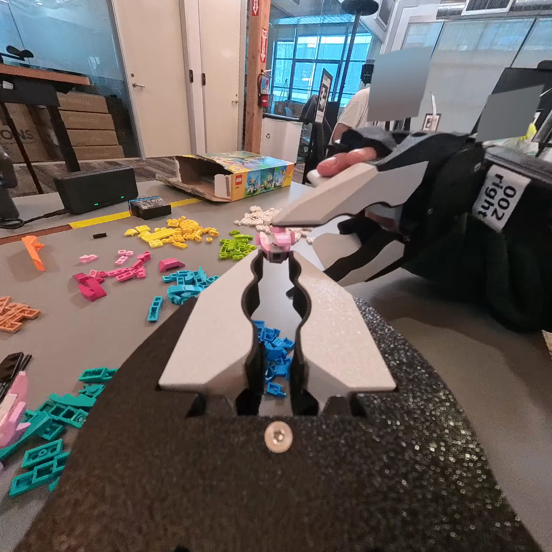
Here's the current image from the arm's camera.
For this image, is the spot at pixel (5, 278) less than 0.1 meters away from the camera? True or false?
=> False.
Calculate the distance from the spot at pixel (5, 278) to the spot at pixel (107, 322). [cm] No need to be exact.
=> 14
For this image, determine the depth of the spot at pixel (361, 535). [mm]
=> 38
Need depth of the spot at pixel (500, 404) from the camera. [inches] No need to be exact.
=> 8
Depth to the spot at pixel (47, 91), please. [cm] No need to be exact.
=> 110
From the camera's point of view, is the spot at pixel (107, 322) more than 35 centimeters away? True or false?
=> False.
